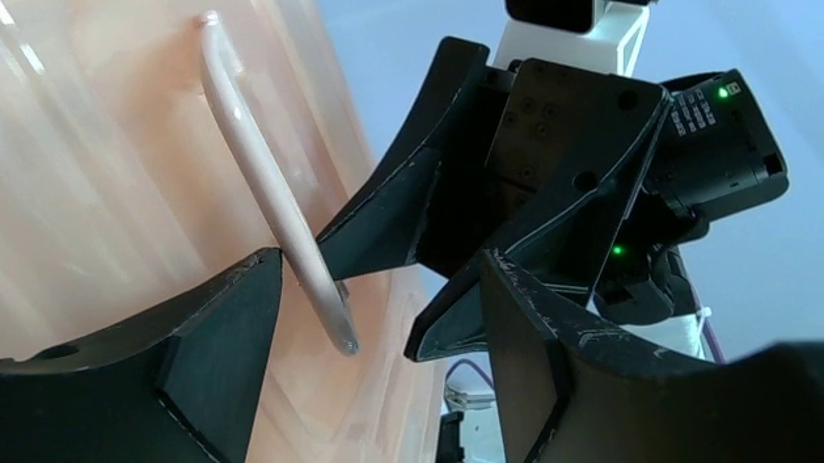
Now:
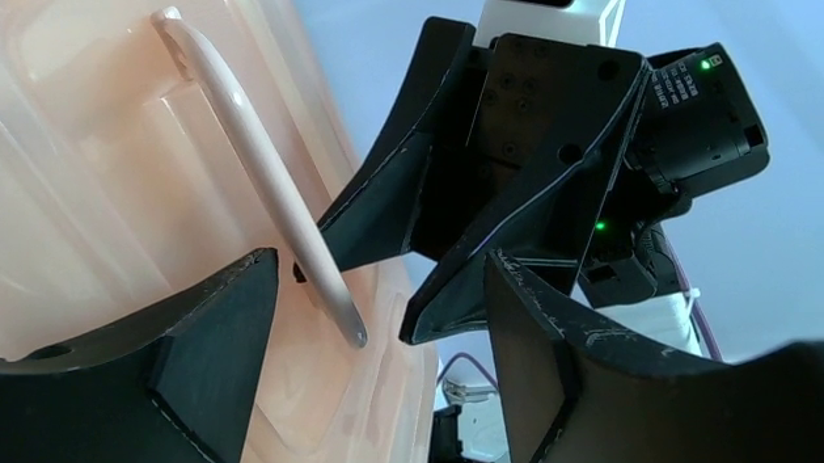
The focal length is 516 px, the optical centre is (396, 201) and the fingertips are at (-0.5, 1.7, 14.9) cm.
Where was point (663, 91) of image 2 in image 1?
[680, 118]
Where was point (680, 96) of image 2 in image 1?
[697, 124]
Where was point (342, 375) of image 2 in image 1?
[353, 376]
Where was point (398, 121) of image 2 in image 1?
[410, 135]
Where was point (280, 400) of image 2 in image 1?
[301, 390]
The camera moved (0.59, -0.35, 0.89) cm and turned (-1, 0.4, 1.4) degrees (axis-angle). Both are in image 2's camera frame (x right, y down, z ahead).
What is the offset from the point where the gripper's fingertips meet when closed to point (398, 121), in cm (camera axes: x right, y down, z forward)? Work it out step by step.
Same point in image 1: (410, 135)
Lens distortion: small
With the camera's turn undone = (410, 135) rotated by (1, -0.4, -1.4) degrees = (405, 126)
Disparity in x = 405 − 398 = 7 px, too small to triangulate
Estimated depth ≈ 19.8 cm
Right of the camera = (x − centre x) × depth ÷ focal length = (398 − 396) × 19.8 ÷ 516 = 0.1 cm
Down from the camera = (y − centre y) × depth ÷ focal length = (121 − 201) × 19.8 ÷ 516 = -3.1 cm
From the fingertips = (right, down, depth) − fingertips = (0.1, -3.1, 19.8) − (-0.5, 1.7, 14.9) = (0.6, -4.8, 4.9) cm
If I closed now, would that point be between the fingertips? no
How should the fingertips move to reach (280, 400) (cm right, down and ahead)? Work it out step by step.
Same point in image 1: (301, 390)
Lens distortion: small
With the camera's turn undone = (301, 390) rotated by (1, -0.4, -1.4) degrees = (302, 382)
Disparity in x = 302 − 280 = 22 px
Pixels from centre = 302 − 396 = -94 px
Depth = (focal length × move right − pixels from centre × move ahead) ÷ disparity = (516 × 0.59 − (-94) × 0.89) ÷ 22 = (304.44 − (-83.66)) ÷ 22 = 388.1 ÷ 22 = 17.6 cm
Right of the camera = (x − centre x) × depth ÷ focal length = (280 − 396) × 17.6 ÷ 516 = -4.0 cm
Down from the camera = (y − centre y) × depth ÷ focal length = (400 − 201) × 17.6 ÷ 516 = 6.8 cm
From the fingertips = (right, down, depth) − fingertips = (-4.0, 6.8, 17.6) − (-0.5, 1.7, 14.9) = (-3.5, 5.1, 2.7) cm
If I closed now, would that point be between the fingertips? no
